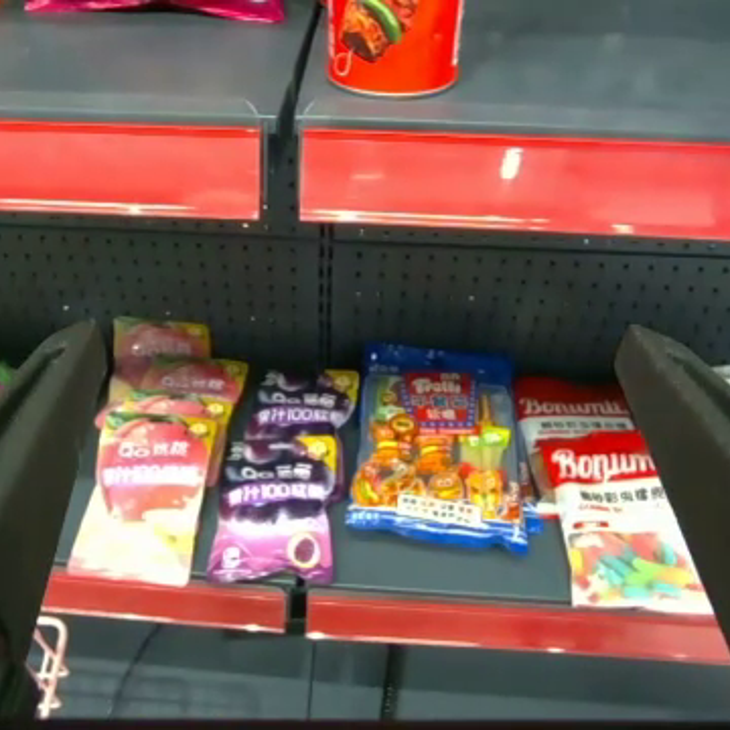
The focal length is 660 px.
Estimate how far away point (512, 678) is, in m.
0.907
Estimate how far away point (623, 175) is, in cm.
27.4
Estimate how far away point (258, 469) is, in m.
0.649
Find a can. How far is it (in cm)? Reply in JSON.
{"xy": [394, 37], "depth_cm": 29.3}
